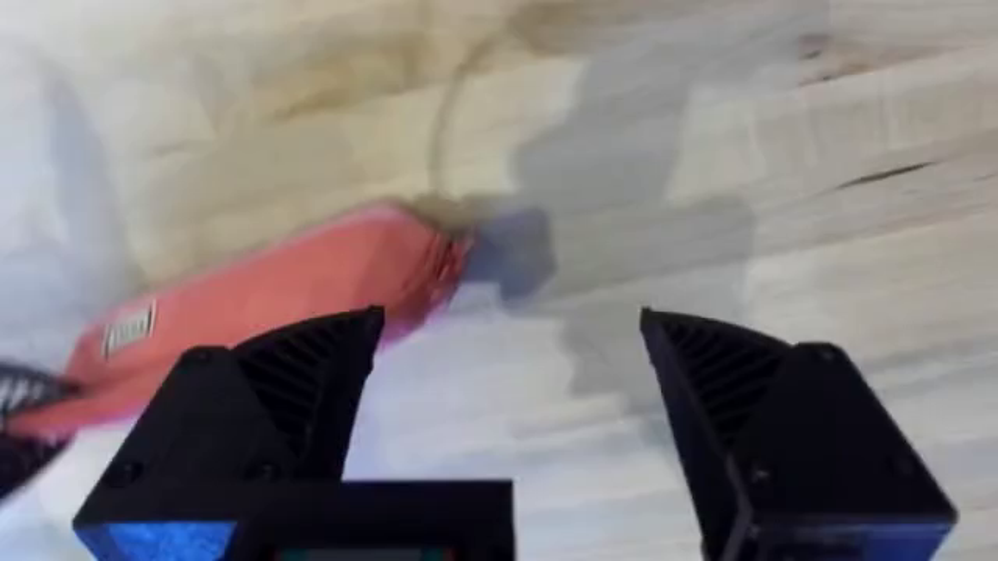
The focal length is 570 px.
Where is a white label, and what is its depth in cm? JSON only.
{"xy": [130, 328], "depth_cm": 31.1}
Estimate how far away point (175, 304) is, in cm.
31.6
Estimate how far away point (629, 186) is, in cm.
32.9
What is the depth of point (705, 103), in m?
0.317
